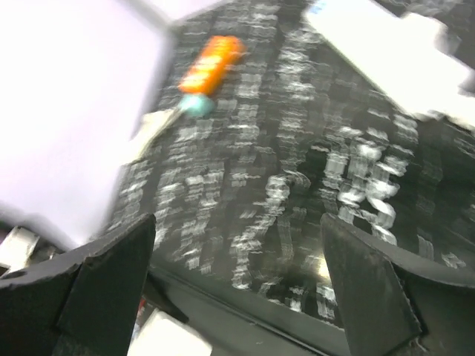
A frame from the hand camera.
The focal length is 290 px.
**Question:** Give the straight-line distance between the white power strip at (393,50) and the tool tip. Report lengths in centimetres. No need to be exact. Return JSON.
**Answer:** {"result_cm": 43}

